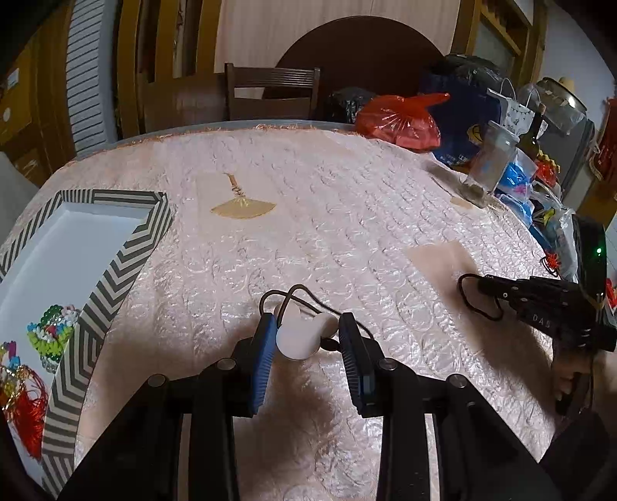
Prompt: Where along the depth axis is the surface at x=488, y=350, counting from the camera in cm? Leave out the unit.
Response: 16.5

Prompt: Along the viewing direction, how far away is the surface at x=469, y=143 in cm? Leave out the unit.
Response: 48.5

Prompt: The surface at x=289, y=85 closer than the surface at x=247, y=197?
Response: nope

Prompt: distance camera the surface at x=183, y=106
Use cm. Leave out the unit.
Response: 69.6

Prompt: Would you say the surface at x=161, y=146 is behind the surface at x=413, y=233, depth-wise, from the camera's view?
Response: yep

